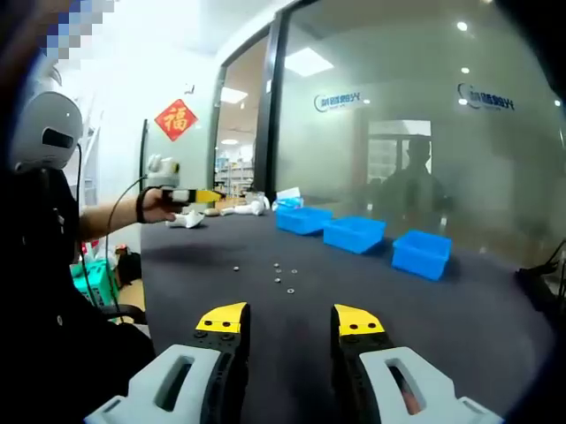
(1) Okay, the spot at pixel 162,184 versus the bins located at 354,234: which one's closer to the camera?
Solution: The spot at pixel 162,184
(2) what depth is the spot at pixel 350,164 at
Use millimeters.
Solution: 706 mm
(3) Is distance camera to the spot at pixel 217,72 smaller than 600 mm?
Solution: No
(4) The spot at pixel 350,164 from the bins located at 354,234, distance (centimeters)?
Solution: 40 cm
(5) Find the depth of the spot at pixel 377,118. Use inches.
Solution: 23 in
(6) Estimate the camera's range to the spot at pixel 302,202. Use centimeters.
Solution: 83 cm
